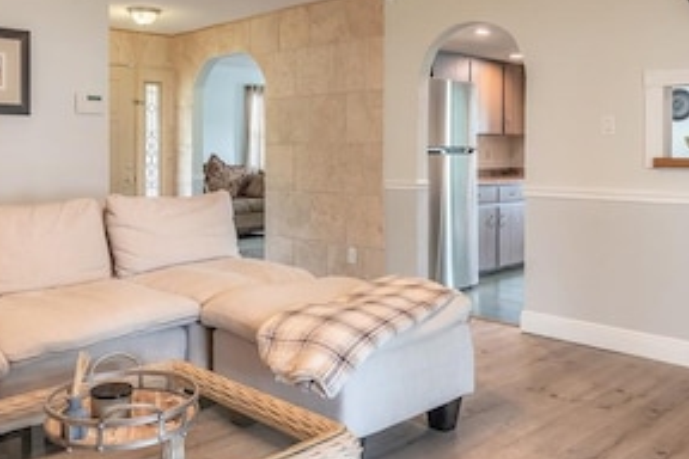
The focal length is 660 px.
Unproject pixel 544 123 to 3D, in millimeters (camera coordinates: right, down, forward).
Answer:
(1197, -663, 3994)

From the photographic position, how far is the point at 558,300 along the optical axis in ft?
13.3

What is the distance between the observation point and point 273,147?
5.78 m

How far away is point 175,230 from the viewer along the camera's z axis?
11.4 ft

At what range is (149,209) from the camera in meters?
3.43

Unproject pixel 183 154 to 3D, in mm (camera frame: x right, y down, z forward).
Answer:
(-1776, -846, 7032)

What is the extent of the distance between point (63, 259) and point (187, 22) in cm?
374

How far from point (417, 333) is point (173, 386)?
0.93 meters

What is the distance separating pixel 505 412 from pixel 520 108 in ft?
15.9

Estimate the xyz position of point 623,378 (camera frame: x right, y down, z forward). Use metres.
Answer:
(1.35, 0.70, 3.40)

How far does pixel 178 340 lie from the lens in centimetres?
282

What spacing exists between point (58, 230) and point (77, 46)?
59.2 inches

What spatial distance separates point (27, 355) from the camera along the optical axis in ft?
7.57

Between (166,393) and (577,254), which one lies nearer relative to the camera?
(166,393)

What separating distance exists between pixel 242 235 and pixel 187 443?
616 centimetres

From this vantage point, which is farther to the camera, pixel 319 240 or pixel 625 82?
pixel 319 240

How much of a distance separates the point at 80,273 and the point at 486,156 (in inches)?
192

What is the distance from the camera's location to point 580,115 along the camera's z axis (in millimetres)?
3845

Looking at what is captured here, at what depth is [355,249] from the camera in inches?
206

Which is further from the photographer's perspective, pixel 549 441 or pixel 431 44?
pixel 431 44

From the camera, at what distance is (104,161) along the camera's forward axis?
420 cm

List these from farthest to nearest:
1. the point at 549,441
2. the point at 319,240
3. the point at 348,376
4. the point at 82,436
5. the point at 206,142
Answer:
the point at 206,142 → the point at 319,240 → the point at 549,441 → the point at 348,376 → the point at 82,436

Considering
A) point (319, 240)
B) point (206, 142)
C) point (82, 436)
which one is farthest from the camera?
point (206, 142)
